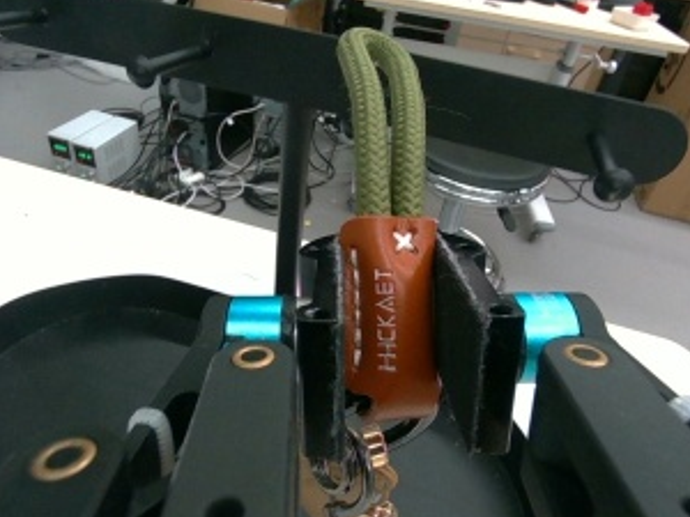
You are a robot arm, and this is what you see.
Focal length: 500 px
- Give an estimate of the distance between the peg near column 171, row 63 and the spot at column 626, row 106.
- roughly 0.138 m
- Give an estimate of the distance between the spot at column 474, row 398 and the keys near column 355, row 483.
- roughly 0.031 m
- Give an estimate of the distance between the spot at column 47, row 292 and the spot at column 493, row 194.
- roughly 0.848 m
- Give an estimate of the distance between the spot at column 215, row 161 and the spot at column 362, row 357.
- roughly 1.723 m
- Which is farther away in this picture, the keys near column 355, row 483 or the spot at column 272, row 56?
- The spot at column 272, row 56 is further away.
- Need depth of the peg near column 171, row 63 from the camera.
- About 0.152 m.
